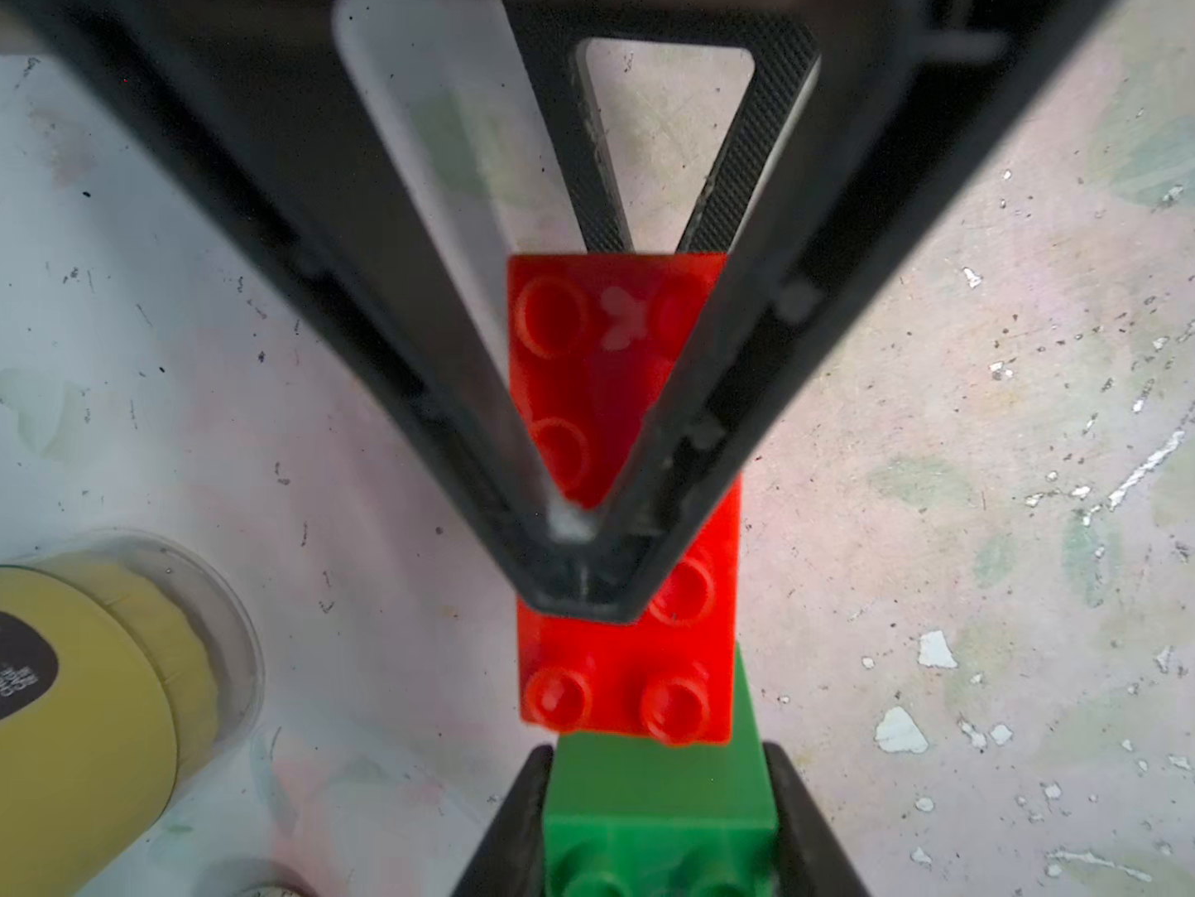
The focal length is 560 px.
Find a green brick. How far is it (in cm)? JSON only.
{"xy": [659, 819], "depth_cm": 7.1}
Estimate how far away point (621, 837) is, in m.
0.071
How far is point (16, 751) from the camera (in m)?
0.149
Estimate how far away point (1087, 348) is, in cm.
18.9
